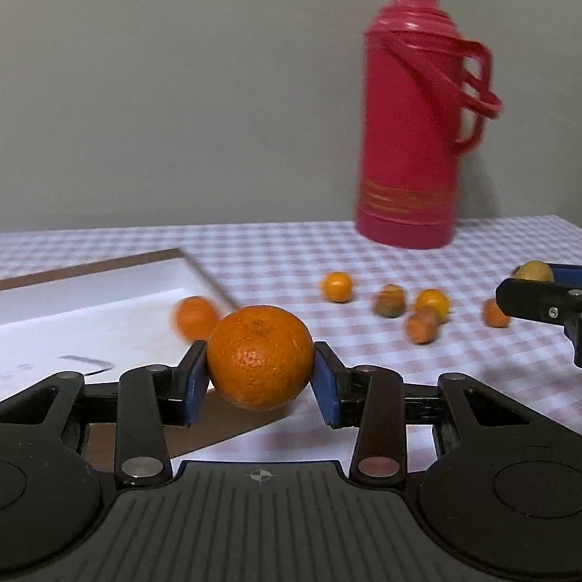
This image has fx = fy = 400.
Suppose a gap were cut just big enough for the orange at pixel <260, 356> to drop through. Could the flask be dropped through it?
=> no
Which item needs a wide doorway for the arm to carry it through, the orange at pixel <260, 356> or the flask?
=> the flask
Using pixel coordinates with the origin at the top-left corner, does the orange at pixel <260, 356> have a smaller x value than the flask?
=> yes
Turned a quarter turn clockwise, would the orange at pixel <260, 356> sit above the flask in the picture?
=> yes
Suppose a leash fixed at the camera lets a toy go as far as the flask at most. Could the toy get to the orange at pixel <260, 356>?
=> yes
If the flask were moved to exactly where the orange at pixel <260, 356> is, would it look smaller in the photo?
=> no
